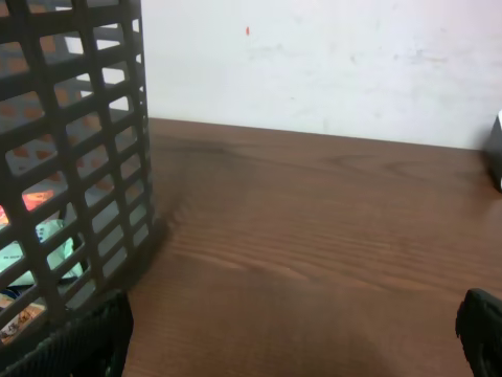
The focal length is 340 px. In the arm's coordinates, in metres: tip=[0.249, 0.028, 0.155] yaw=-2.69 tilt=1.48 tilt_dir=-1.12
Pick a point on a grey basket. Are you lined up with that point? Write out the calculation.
Grey basket: at (54, 125)
Spot straight below the gripper: below the picture
Offset right in the picture: about -0.125 m
Offset up in the picture: about 0.104 m
Picture right, in the arm's axes = (cos(yaw), sin(yaw)) = (cos(-2.69), sin(-2.69)) = (-0.900, -0.436)
Picture up, in the arm's axes = (-sin(yaw), cos(yaw)) = (0.436, -0.900)
Move = offset right * picture right + offset up * picture up = -0.125 * (-0.900, -0.436) + 0.104 * (0.436, -0.900) = (0.158, -0.039) m
Goal = tip + move = (0.249, 0.028) + (0.158, -0.039) = (0.407, -0.011) m
Distance to move = sqrt(0.158^2 + (-0.039)^2) = 0.163 m
Lined up (within 0.02 m)? 0.163 >= 0.02, so no
